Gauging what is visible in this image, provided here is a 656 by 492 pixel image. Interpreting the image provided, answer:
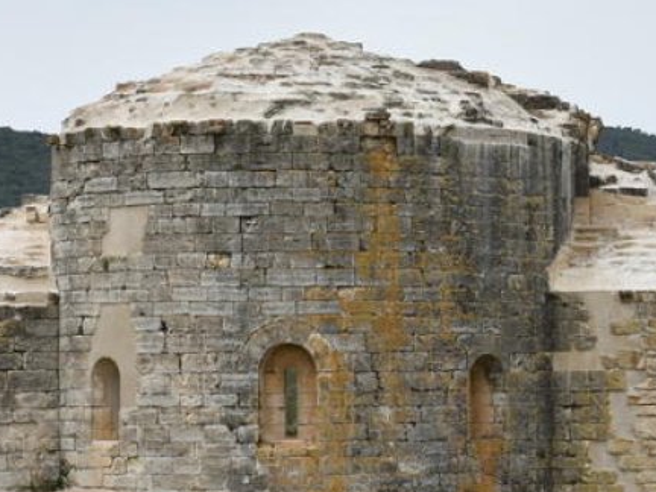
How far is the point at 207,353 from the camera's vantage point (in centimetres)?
2100

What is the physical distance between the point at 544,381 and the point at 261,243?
12.0 feet

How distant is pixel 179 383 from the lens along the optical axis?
2112 cm

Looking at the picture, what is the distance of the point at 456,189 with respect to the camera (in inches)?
842

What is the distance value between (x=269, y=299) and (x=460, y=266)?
2.09 meters

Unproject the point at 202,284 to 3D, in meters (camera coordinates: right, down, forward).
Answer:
(-1.30, 0.40, 21.05)

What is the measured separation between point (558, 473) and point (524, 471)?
53cm

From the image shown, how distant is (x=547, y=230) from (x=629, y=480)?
2.92 meters

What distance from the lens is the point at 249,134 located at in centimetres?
2102

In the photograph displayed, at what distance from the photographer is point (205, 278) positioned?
21038mm

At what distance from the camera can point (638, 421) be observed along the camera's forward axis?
21.9 metres

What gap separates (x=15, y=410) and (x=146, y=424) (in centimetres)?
276

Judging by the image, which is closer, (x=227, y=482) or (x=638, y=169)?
(x=227, y=482)

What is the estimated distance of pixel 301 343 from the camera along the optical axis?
20.9 m

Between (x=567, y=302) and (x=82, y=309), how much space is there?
5308 mm

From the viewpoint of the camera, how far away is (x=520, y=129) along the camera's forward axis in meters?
22.1

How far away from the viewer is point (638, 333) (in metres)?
21.9

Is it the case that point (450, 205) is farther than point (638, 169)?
No

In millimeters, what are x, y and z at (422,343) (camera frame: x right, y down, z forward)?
(991, 1023, 21038)

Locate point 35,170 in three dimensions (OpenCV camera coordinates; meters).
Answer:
(-9.74, -2.50, 68.10)
